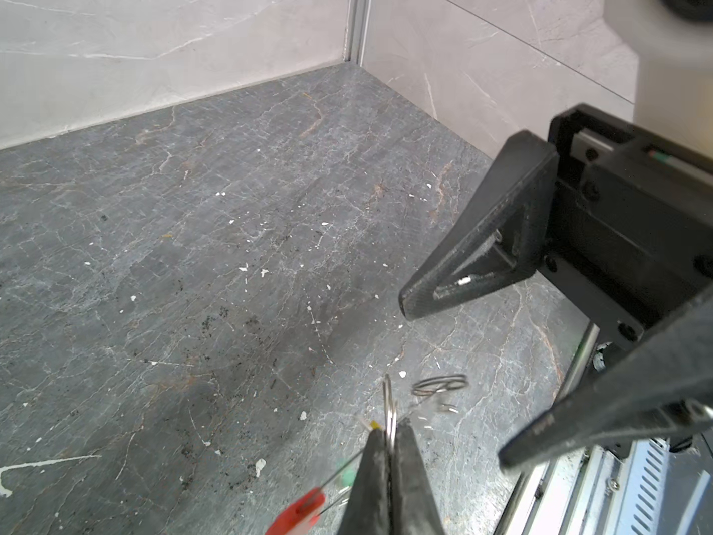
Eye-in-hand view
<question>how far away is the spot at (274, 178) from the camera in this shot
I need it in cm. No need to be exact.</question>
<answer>53</answer>
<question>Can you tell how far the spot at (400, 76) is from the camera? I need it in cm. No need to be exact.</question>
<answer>79</answer>
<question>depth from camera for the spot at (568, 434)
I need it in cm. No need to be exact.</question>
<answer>8</answer>
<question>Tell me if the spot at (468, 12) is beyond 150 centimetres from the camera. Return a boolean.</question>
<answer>False</answer>
